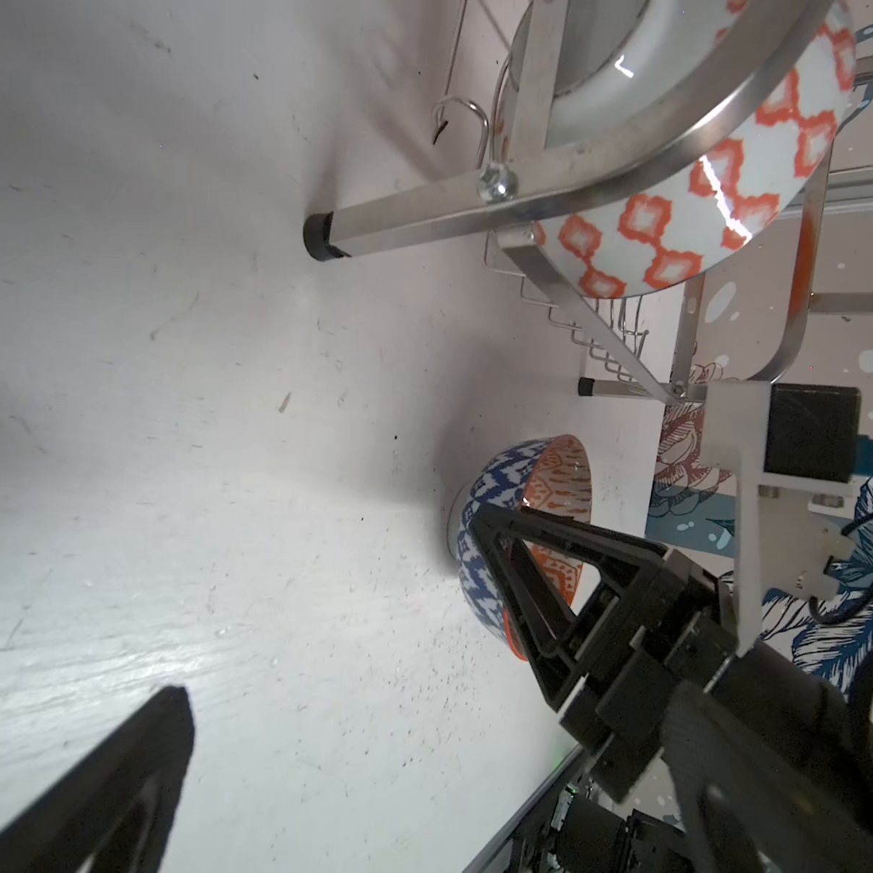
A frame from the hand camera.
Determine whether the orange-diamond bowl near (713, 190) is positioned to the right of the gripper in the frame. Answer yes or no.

Yes.

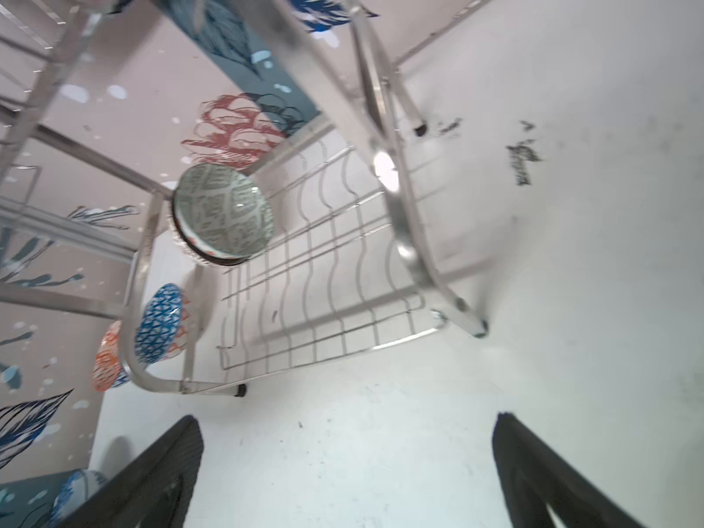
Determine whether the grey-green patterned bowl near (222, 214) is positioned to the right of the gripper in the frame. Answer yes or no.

No.

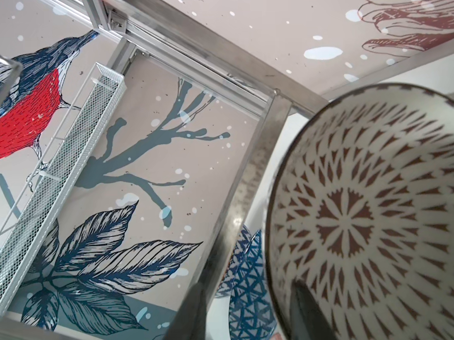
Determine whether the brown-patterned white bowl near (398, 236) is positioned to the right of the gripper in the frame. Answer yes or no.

Yes.

